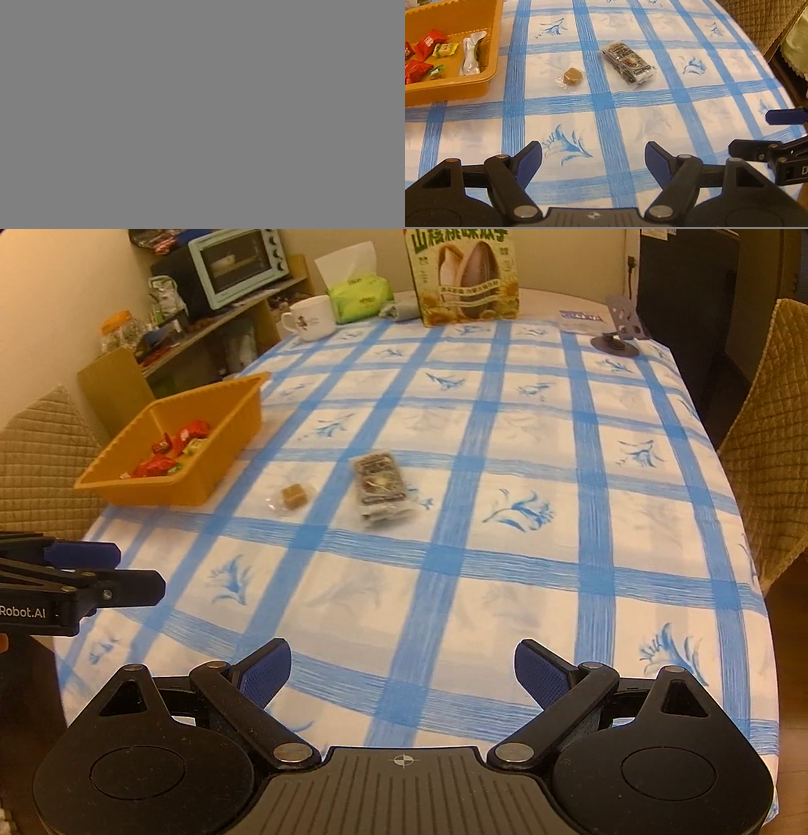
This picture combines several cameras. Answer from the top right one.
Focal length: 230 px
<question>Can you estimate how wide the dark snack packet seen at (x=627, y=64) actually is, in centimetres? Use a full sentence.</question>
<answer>The estimated width of the dark snack packet seen at (x=627, y=64) is 4 centimetres.</answer>
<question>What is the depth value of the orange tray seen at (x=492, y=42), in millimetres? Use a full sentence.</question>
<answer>In this image, the depth of the orange tray seen at (x=492, y=42) is roughly 271 millimetres.</answer>
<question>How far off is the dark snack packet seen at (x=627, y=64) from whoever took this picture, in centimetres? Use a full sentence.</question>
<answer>The distance between the lens and the dark snack packet seen at (x=627, y=64) is 33 centimetres.</answer>
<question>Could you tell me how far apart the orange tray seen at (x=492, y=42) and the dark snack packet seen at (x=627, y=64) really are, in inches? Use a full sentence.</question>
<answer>The orange tray seen at (x=492, y=42) and the dark snack packet seen at (x=627, y=64) are 7 inches apart.</answer>
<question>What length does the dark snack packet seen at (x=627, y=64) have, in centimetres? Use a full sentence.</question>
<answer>At full length, the dark snack packet seen at (x=627, y=64) measures close to 8 centimetres.</answer>
